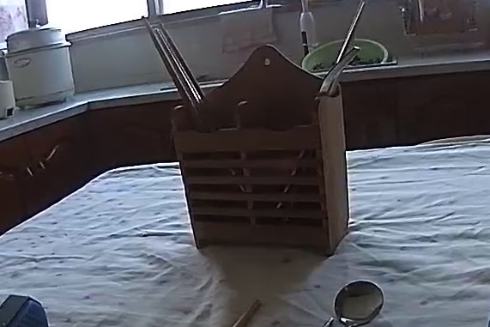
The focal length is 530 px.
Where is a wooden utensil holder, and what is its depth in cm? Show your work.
Position in the image: (264, 178)
Endpoints: (256, 49), (263, 245)
Apparent span = sqrt((263 - 256)^2 + (245 - 49)^2) = 196 px
Actual span ≈ 19.4 cm
Distance = focal length * actual span / apparent span = 530 * 19.4 / 196 = 52.5 cm
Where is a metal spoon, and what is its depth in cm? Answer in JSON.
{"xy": [360, 299], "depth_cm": 35.6}
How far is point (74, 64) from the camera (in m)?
2.534
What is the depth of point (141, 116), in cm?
181.8
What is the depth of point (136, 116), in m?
1.824
